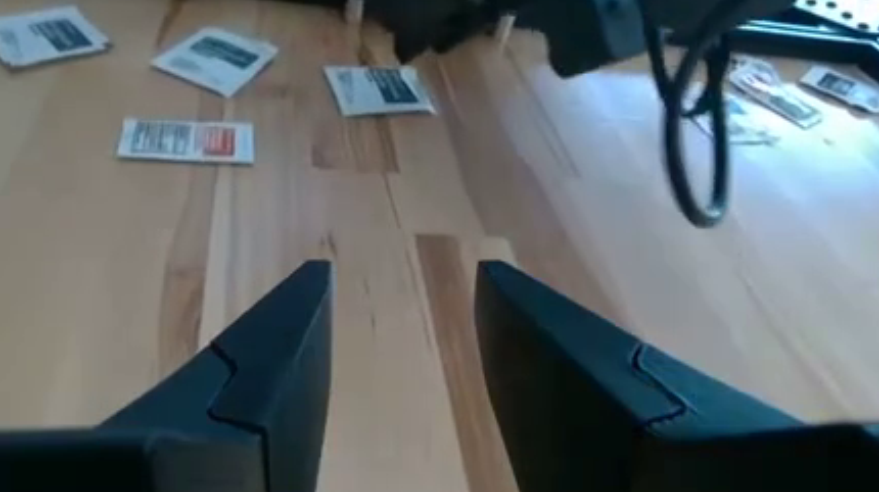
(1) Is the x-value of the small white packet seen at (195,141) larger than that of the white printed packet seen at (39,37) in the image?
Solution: yes
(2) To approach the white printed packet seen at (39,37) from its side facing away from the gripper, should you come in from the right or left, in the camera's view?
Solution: left
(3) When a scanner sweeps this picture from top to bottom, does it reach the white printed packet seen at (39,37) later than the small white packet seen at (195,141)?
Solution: no
